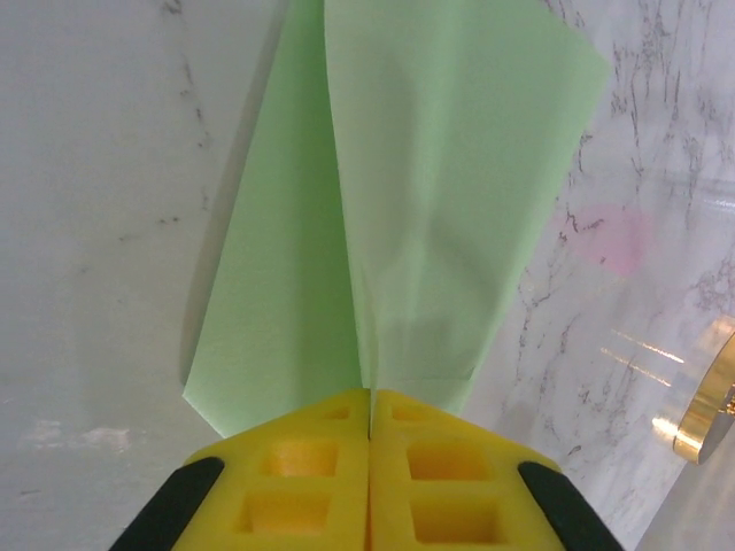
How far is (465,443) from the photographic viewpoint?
0.224ft

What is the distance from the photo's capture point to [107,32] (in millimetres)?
60

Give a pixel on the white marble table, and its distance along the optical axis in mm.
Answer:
(92, 172), 65 mm

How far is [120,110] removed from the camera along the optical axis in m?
0.07

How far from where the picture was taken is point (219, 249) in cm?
8.2

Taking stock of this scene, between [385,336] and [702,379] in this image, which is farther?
[702,379]

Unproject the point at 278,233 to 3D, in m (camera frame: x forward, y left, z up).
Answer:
(0.089, 0.017, 0.008)

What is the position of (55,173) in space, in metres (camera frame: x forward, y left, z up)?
(0.063, 0.044, 0.014)

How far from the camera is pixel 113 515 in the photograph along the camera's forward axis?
0.289 feet

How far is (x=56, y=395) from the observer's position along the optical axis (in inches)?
2.90

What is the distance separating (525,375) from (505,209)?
78 millimetres

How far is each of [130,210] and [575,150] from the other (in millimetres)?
129

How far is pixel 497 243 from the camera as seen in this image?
0.445 feet

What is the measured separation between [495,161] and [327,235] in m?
0.06

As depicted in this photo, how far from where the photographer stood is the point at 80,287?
0.07 m

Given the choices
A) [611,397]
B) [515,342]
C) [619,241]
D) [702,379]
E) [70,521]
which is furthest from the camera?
[702,379]

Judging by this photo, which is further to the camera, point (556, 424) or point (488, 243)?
point (556, 424)

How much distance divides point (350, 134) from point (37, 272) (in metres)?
0.06

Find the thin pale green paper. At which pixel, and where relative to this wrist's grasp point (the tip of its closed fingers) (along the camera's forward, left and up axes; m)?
[436, 172], offset (0.017, -0.017, 0.055)
